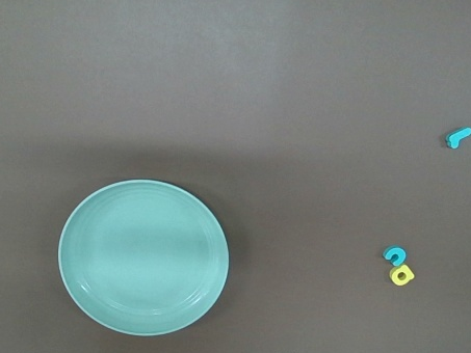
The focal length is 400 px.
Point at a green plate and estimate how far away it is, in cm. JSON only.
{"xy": [145, 253], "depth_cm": 48.7}
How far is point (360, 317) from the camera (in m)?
0.518
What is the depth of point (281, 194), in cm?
47.0
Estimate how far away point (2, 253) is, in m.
0.490
